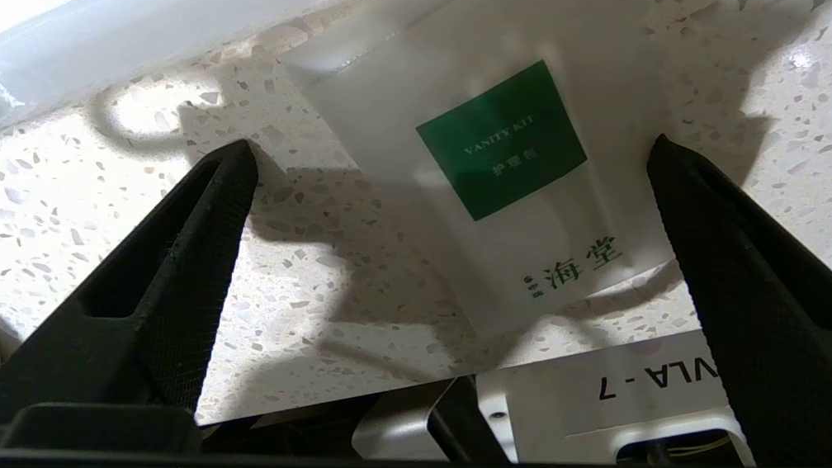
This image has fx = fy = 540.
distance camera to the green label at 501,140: 12.1 centimeters
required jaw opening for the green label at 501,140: 3.0 centimeters
